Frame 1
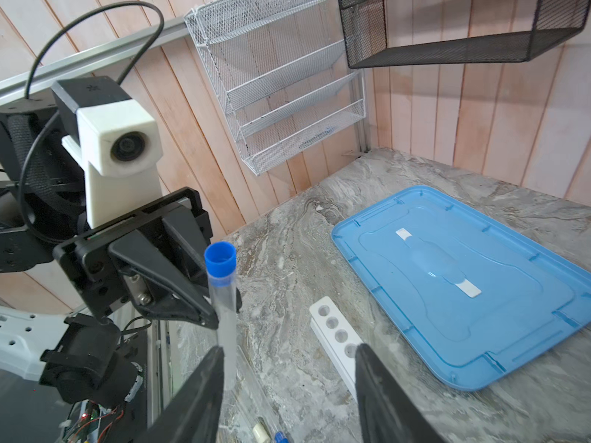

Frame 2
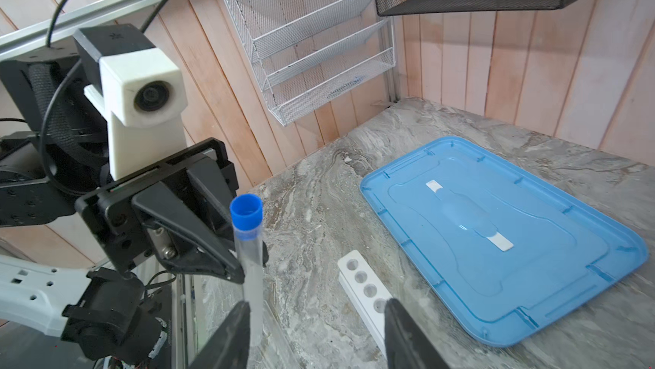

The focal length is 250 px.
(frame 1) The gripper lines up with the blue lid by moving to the right.
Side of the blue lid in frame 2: right.
